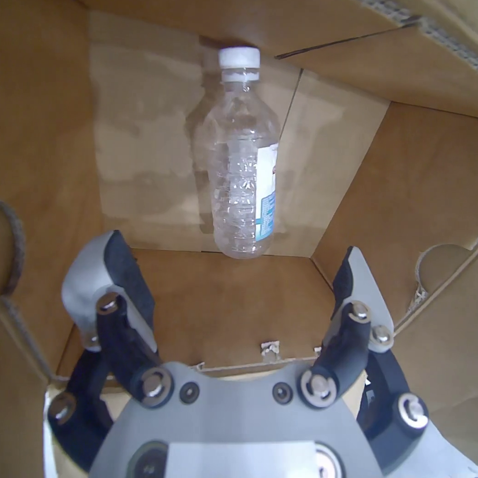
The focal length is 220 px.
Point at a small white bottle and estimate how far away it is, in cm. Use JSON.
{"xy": [239, 132], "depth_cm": 16.8}
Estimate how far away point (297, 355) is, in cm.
20.0
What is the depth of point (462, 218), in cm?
15.9
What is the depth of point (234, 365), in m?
0.185
